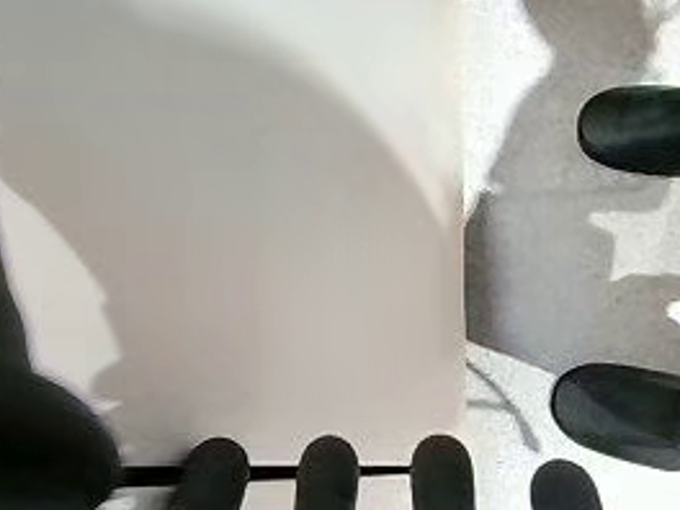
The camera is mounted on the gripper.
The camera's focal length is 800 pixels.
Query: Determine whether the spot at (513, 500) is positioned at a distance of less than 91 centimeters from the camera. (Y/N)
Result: Y
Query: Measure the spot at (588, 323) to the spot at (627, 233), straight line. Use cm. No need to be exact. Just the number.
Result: 7
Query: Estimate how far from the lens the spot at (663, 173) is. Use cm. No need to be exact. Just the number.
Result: 59
